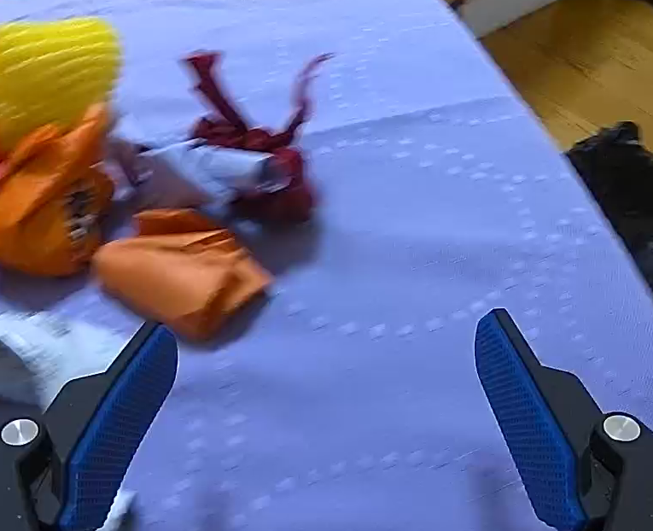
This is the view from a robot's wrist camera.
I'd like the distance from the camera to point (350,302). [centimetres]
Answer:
It's roughly 17.2 centimetres from the lens.
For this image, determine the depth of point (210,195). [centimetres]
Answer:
The depth is 17.0 centimetres.
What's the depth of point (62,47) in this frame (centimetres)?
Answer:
18.4 centimetres, roughly.
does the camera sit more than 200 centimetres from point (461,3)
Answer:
no
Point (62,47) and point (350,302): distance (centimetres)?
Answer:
Around 15.5 centimetres, point to point.
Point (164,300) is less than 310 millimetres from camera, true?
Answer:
yes
